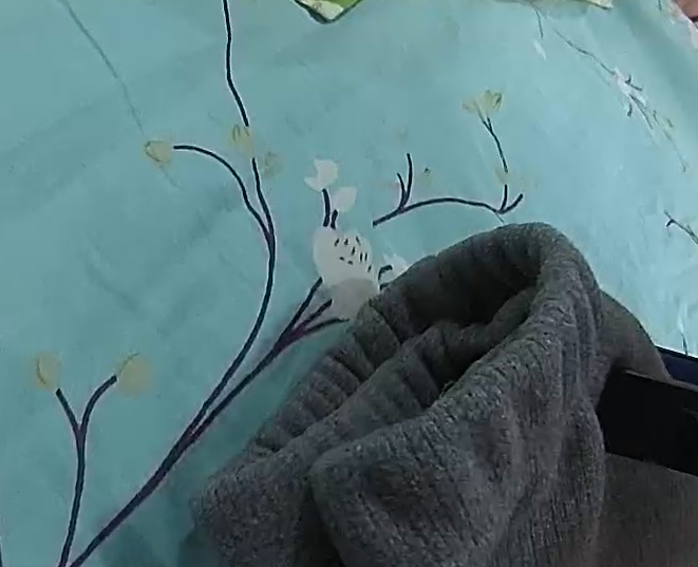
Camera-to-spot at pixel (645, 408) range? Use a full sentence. The estimated depth of the spot at pixel (645, 408) from the camera is 13.2 cm.
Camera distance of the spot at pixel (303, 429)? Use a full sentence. The picture puts the spot at pixel (303, 429) at a depth of 13.2 cm.
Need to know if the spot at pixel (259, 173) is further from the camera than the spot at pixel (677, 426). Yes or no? Yes
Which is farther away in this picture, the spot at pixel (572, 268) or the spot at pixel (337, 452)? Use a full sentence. Looking at the spot at pixel (572, 268) and the spot at pixel (337, 452), the one further back is the spot at pixel (572, 268).
